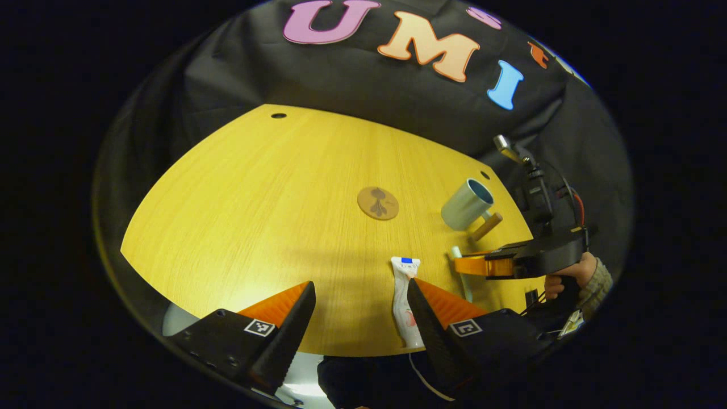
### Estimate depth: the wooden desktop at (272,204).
About 27.1 cm.

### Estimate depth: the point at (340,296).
About 20.8 cm.

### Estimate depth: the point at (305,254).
About 23.3 cm.

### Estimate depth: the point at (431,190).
About 43.1 cm.

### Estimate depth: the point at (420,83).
About 48.0 cm.

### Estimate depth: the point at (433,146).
About 66.0 cm.

